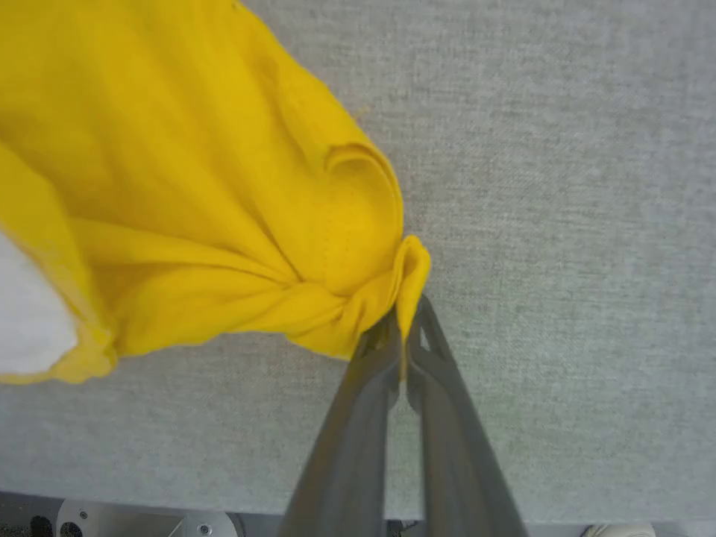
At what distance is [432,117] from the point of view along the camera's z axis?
8.5 cm

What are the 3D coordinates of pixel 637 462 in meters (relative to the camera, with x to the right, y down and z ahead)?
(0.085, 0.060, 0.104)

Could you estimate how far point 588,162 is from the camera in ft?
0.280

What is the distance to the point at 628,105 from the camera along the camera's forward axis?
0.083 m

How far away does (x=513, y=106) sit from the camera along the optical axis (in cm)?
8.3

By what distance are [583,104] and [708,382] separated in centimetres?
8.8

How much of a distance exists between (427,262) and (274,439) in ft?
0.230

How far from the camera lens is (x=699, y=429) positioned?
100 millimetres

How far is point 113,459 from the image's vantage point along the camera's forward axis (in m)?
0.115

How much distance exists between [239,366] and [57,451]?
2.62 inches

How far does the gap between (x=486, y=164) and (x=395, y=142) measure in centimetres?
2.3

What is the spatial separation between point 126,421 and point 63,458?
0.027 metres

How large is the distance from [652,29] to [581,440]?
0.111m

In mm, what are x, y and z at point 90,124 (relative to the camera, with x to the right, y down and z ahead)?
(-62, -33, 88)

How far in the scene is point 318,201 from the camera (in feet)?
0.295

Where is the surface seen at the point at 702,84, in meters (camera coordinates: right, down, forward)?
(0.086, -0.046, 0.082)

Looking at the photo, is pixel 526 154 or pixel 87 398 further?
pixel 87 398

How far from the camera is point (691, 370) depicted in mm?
96

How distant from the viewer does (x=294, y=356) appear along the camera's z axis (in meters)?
0.102

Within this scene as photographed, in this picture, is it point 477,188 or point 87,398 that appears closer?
point 477,188
